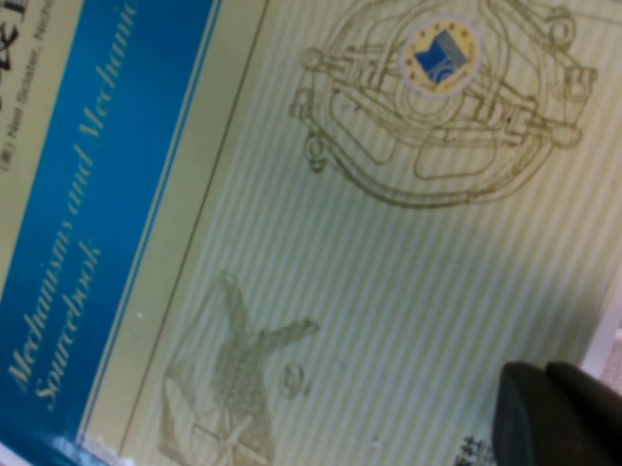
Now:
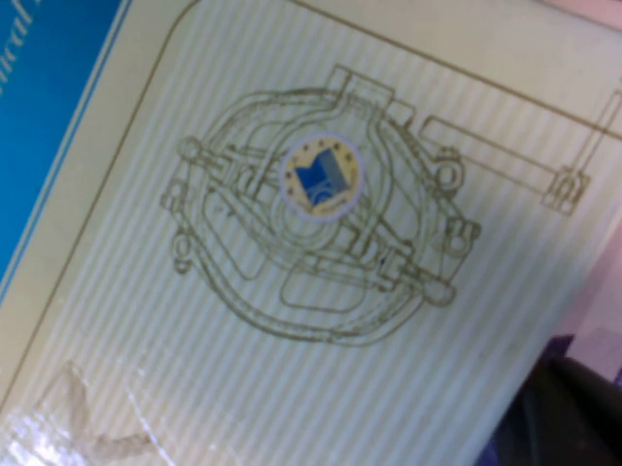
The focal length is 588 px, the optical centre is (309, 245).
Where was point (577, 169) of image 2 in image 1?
out of view
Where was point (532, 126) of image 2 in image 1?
out of view
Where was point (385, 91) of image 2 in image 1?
out of view
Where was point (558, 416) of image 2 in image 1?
on the gripper
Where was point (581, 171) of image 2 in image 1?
out of view
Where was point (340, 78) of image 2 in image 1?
out of view
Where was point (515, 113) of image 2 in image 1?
out of view
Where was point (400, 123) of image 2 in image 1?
out of view
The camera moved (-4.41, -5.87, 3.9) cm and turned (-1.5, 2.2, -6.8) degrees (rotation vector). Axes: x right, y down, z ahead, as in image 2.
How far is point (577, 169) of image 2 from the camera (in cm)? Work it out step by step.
Match in image 1: out of view, so can't triangulate
Depth by eye ≈ 12.3 cm
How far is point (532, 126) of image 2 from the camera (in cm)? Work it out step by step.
Match in image 1: out of view, so can't triangulate
Depth by eye ≈ 12.7 cm
